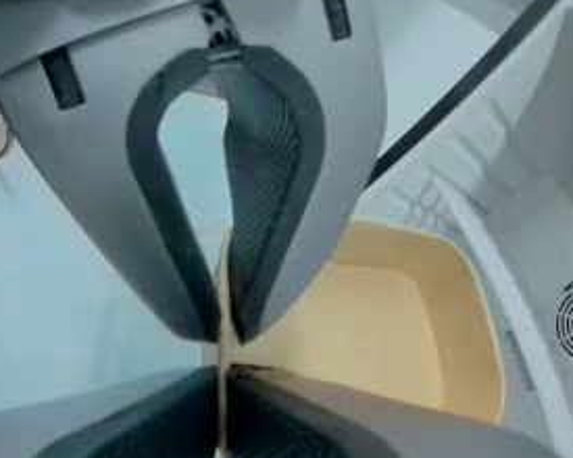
- less depth (the container @ (399, 317) vs the surface at (53, 259)): The container @ (399, 317)
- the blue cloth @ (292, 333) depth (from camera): Blue cloth not visible
- depth reading for the surface at (438, 277): 22cm
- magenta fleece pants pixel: Not visible
